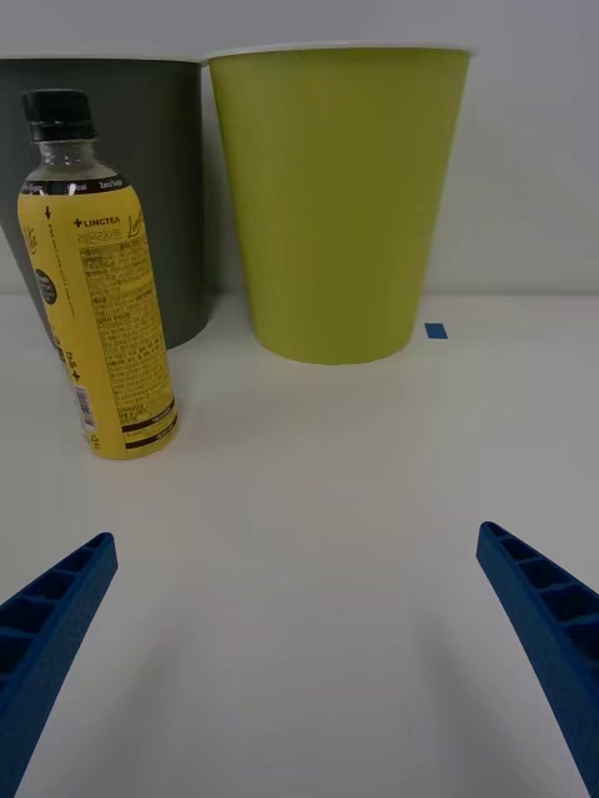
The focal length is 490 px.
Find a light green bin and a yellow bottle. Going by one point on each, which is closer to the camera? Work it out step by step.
Light green bin: pixel (336, 187), depth ~ 34.5 cm
Yellow bottle: pixel (86, 242), depth ~ 24.6 cm
Comparison: 24.6 < 34.5
Answer: yellow bottle
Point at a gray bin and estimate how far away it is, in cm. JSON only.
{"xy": [150, 126], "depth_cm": 35.2}
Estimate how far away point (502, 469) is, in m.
0.310
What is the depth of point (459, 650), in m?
0.210
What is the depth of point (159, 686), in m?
0.198
